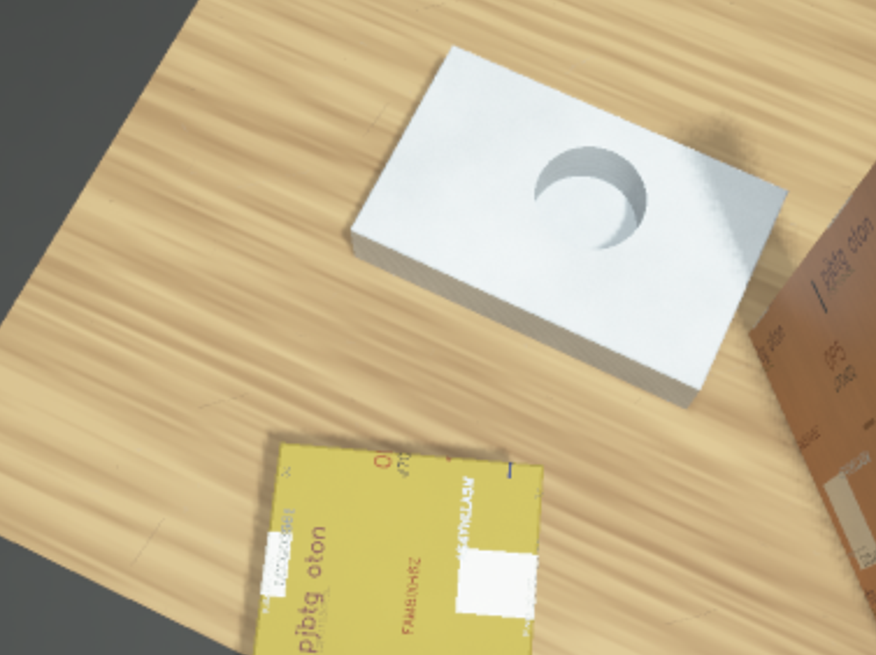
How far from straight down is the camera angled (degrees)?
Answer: 19 deg
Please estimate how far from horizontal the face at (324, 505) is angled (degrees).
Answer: 0 deg
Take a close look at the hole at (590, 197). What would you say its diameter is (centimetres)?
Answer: 3.5 cm
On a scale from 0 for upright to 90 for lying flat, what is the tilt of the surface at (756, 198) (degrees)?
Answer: 90 deg
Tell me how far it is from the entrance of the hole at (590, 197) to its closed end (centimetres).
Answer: 2.2 cm
